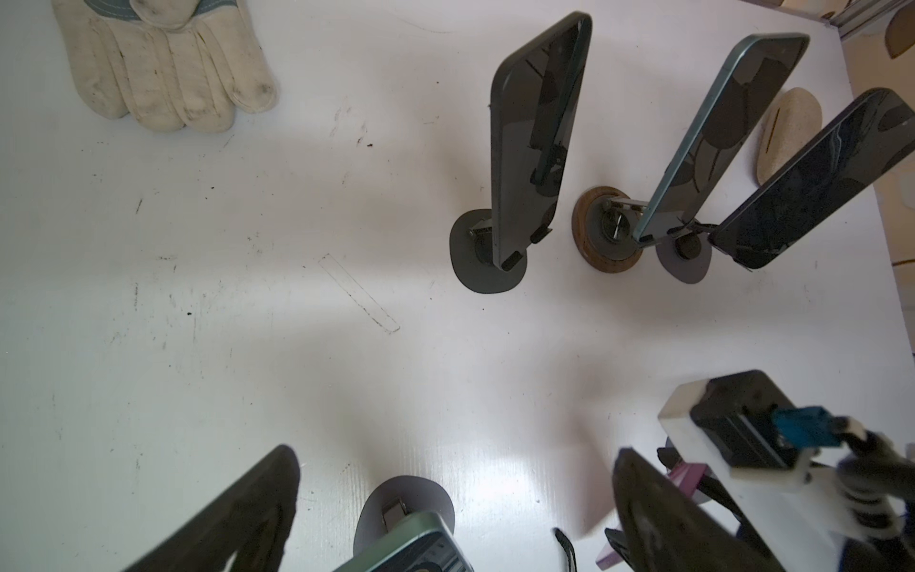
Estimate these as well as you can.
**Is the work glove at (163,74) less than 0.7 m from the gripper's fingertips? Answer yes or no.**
yes

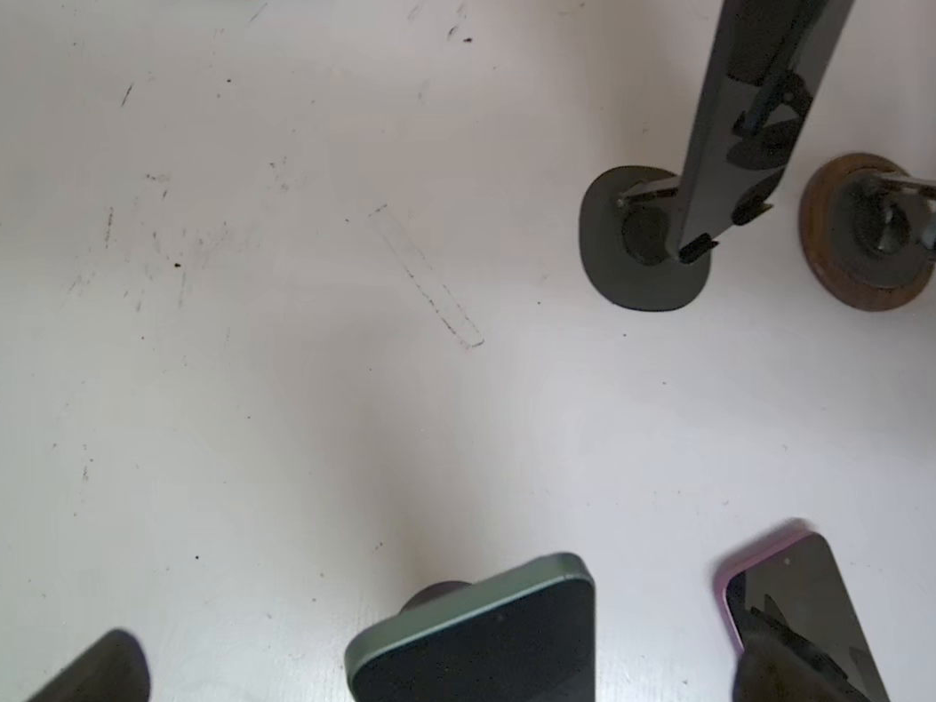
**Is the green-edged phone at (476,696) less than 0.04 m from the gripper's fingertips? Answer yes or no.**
no

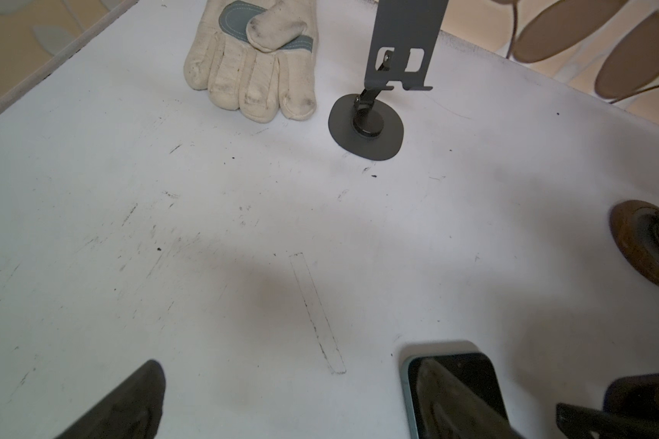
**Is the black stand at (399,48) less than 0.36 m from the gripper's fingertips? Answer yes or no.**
yes

